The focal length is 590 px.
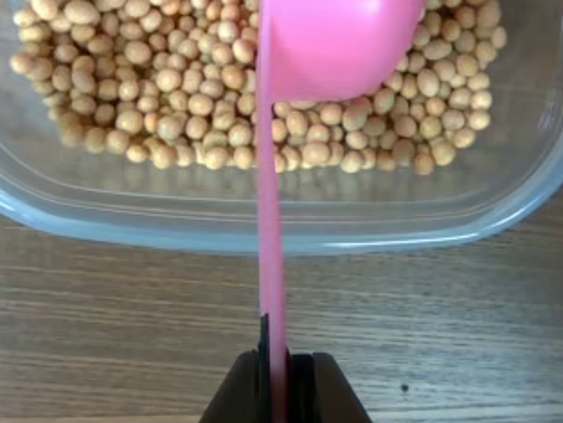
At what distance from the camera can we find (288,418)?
3.28 inches

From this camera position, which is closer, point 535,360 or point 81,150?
point 81,150

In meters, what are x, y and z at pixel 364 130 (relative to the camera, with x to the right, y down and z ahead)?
(0.024, -0.024, 0.170)

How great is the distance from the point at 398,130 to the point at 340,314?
0.302 feet

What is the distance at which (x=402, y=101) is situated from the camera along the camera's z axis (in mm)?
171

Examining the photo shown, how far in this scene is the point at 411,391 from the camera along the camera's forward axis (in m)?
0.252

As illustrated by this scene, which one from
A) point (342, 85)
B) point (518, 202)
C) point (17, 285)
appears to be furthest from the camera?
point (17, 285)

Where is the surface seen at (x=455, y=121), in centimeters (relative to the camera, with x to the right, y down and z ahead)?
(5.1, -2.6, 16.9)

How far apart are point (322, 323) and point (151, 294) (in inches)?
2.65

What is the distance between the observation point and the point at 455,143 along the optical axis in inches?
6.72

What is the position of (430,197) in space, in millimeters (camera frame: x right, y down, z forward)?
(40, -4, 156)

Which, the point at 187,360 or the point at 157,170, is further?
the point at 187,360

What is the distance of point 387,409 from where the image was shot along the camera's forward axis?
0.831 ft

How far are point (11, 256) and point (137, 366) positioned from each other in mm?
62

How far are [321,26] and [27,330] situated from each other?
16.7cm

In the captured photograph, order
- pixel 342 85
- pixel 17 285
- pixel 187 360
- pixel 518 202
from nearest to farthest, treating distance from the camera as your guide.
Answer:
1. pixel 342 85
2. pixel 518 202
3. pixel 17 285
4. pixel 187 360

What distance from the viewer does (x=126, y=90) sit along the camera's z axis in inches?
6.26

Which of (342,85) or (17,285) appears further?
(17,285)

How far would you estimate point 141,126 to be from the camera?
0.162 meters

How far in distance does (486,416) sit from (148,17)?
0.721 ft

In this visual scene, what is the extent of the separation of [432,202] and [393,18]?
6.1 cm

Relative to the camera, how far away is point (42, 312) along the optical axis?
8.42 inches

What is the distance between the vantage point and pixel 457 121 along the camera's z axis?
0.553ft
